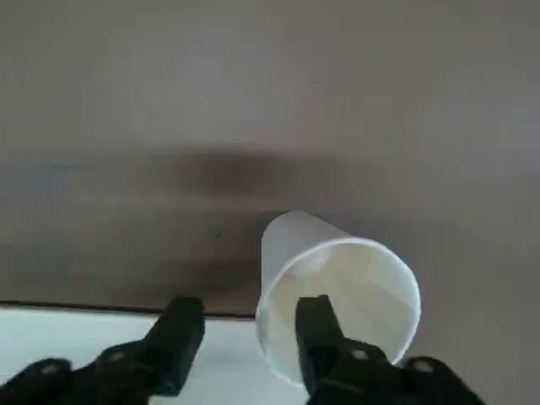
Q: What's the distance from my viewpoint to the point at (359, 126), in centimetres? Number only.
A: 24
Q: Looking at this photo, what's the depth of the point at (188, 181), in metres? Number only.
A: 0.23
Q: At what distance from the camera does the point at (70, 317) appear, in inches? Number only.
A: 9
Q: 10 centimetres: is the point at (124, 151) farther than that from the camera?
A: yes
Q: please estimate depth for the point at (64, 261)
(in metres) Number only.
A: 0.23
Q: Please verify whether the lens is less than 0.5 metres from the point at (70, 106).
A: yes
